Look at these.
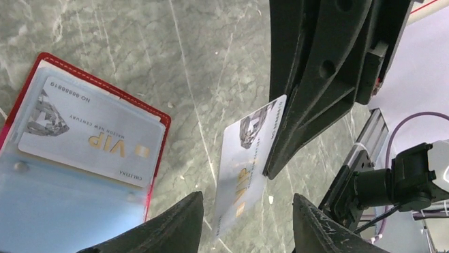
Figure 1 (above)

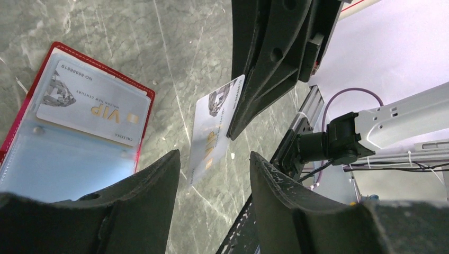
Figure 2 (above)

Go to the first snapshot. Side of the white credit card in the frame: left.
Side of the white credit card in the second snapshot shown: left.
